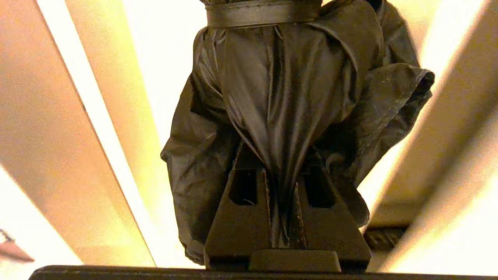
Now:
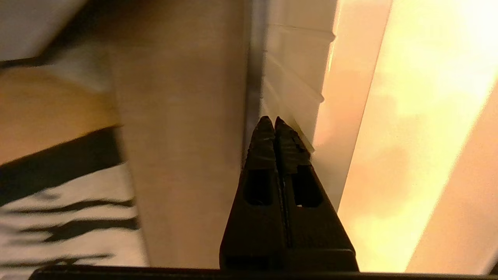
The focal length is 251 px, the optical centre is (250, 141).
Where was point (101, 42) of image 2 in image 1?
out of view
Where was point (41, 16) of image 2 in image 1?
out of view
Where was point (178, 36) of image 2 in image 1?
out of view
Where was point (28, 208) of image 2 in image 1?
out of view
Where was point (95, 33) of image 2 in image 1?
out of view
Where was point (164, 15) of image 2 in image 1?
out of view
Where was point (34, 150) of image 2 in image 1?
out of view
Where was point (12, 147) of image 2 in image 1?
out of view
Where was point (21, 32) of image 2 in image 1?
out of view
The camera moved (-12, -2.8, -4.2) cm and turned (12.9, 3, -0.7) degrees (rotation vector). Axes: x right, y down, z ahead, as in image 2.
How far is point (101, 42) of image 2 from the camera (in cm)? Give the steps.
Same point in image 1: out of view, so can't triangulate
Depth by eye ≈ 42.6 cm
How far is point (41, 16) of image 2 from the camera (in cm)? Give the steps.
Same point in image 1: out of view, so can't triangulate
Depth by eye ≈ 20.9 cm
